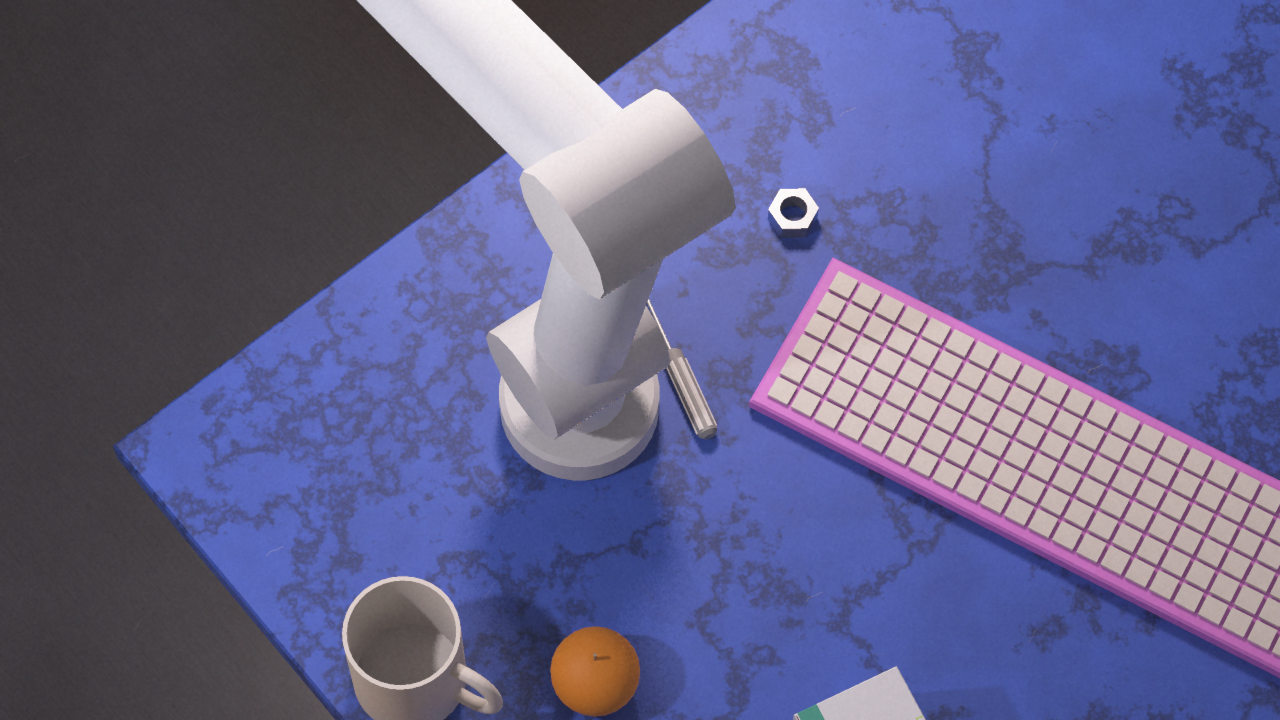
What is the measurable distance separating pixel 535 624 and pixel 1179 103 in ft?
2.07

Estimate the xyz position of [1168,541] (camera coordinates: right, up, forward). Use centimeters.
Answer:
(37.4, -12.8, 236.8)

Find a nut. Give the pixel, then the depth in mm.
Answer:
[793, 200], 2476 mm

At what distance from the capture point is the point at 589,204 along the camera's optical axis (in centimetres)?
192.6

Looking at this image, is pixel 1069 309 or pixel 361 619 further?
pixel 1069 309

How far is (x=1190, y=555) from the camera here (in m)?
2.37

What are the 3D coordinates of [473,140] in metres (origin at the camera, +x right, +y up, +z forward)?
(-0.167, 0.221, 3.367)

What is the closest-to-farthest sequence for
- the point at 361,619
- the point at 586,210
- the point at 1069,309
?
the point at 586,210
the point at 361,619
the point at 1069,309

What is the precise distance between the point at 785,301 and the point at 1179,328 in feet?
0.95

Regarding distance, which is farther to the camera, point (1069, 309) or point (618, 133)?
point (1069, 309)

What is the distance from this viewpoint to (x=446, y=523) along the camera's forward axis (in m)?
2.39

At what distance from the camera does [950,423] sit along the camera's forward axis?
7.878 ft

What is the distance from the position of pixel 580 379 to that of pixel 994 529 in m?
0.33

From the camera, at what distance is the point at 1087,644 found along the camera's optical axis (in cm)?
235.7

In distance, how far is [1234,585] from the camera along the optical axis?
2356mm

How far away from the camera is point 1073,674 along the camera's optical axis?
2.35m

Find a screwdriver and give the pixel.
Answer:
(688, 388)

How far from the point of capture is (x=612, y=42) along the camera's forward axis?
3.41 meters

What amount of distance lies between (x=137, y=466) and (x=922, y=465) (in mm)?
562
